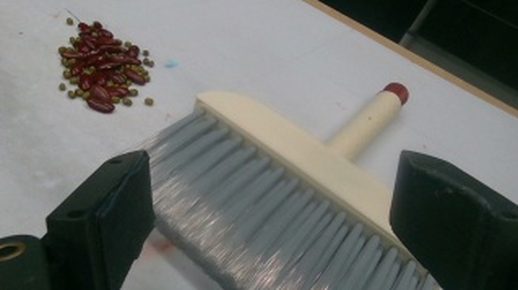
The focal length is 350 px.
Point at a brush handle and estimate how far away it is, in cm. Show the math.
Pixel: (377, 114)
Edge pixels: (359, 110), (379, 130)
Apparent size = √((379 − 359)² + (130 − 110)²) = 28 px
True size ≈ 1.9 cm
Distance = focal length × true size / apparent size = 350 × 1.9 / 28 = 23.8 cm
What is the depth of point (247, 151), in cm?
18.9
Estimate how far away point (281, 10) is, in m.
0.408
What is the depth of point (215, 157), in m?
0.183
